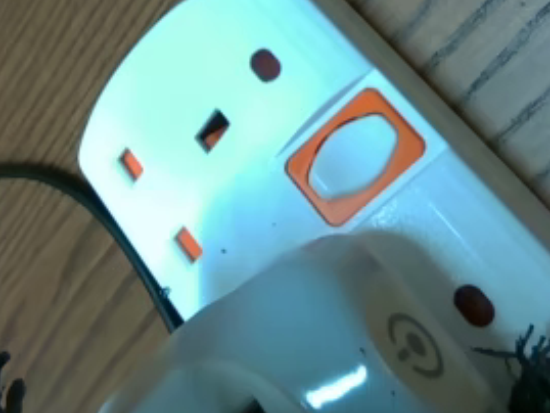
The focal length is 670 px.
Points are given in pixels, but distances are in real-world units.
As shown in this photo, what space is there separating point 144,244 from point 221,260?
0.073 feet

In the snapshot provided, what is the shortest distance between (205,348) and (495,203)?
0.167 ft

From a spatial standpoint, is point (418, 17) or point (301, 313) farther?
point (418, 17)

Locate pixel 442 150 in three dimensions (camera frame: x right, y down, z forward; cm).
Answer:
(2.8, -0.9, 11.0)

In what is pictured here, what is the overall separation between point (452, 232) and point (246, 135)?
0.04 metres

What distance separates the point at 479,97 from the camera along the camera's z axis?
125 millimetres

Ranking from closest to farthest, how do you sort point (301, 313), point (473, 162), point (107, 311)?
point (301, 313) → point (473, 162) → point (107, 311)

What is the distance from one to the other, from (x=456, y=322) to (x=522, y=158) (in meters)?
0.04

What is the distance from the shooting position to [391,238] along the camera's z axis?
11.0 cm

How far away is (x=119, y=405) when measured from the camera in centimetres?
11.1

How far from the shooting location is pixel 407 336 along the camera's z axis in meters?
0.09

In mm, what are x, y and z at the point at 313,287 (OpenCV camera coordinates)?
(5, 11, 90)

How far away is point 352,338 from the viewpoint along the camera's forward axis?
0.08 metres

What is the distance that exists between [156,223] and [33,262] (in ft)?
0.28

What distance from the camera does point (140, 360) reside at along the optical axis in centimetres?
18.9

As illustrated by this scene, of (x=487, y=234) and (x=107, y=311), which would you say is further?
(x=107, y=311)

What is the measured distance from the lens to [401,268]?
0.348ft

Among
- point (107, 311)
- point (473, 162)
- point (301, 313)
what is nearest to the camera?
point (301, 313)

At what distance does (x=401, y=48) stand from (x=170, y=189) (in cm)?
5.5

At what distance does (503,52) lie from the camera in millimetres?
121

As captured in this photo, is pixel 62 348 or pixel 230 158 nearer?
pixel 230 158

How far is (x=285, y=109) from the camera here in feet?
0.39

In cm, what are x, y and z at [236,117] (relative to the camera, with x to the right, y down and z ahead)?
(-0.7, -1.7, 12.4)
